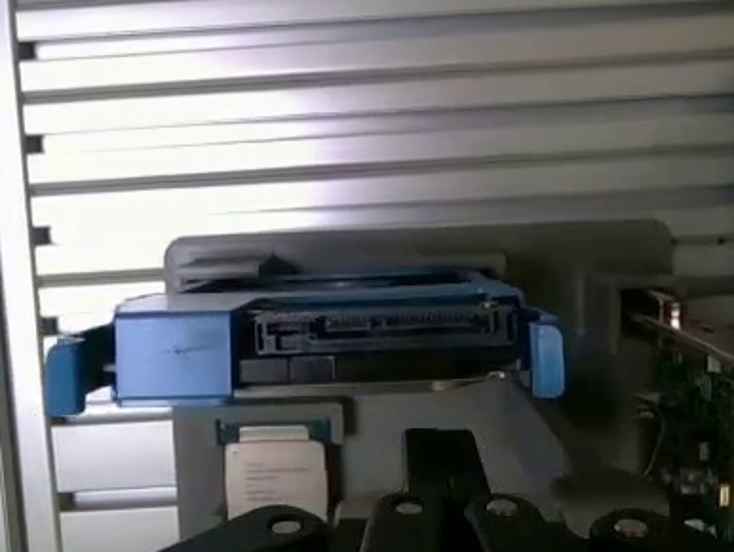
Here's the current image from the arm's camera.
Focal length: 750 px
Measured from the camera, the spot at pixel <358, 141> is 319 mm away.
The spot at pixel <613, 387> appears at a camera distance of 317 mm.
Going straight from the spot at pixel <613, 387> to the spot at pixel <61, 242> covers 245 mm.
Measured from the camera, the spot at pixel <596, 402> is 320 mm away.
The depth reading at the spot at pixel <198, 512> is 328 mm.
